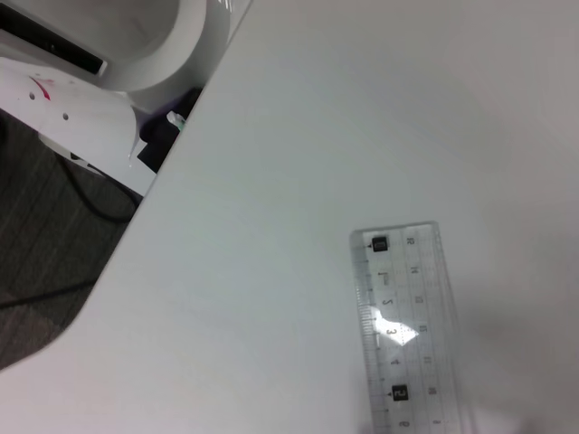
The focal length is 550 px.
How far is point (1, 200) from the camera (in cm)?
115.1
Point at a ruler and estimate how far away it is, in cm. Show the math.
Pixel: (404, 297)
Edge pixels: (363, 337), (453, 326)
Span in pixels = √((453 - 363)² + (337 - 326)²) = 91 px
True span ≈ 3.1 cm
Distance = focal length · true span / span in pixels = 550 · 3.1 / 91 = 18.7 cm
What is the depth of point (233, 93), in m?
0.200
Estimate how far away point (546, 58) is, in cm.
18.4
